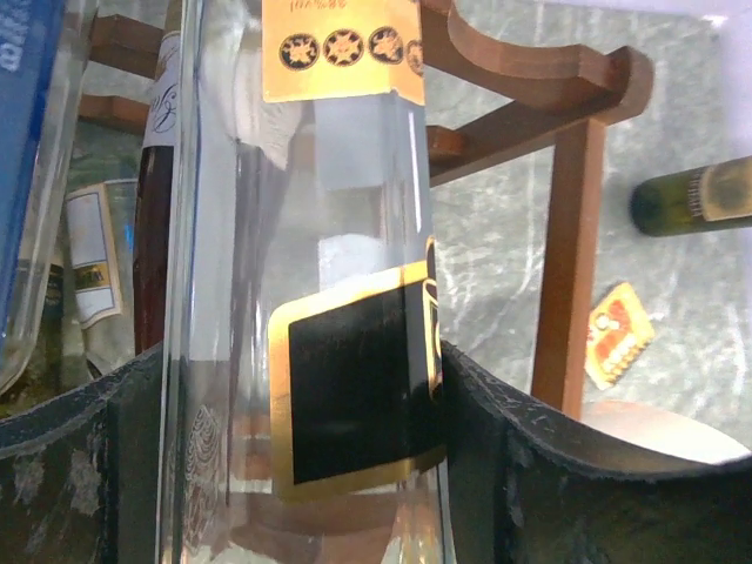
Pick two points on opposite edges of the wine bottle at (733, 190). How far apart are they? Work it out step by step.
Actual span ≈ 7.0 cm
Edges: (729, 161), (740, 227)
Span in pixels = sqrt((740 - 729)^2 + (227 - 161)^2) = 67 px
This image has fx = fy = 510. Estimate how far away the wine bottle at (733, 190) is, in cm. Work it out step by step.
Distance = focal length * actual span / span in pixels = 510 * 7.0 / 67 = 53.3 cm
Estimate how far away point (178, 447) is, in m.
0.12
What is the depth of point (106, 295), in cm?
30.8
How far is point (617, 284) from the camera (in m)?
0.60
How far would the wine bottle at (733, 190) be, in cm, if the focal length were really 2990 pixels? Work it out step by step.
Distance = focal length * actual span / span in pixels = 2990 * 7.0 / 67 = 312.4 cm
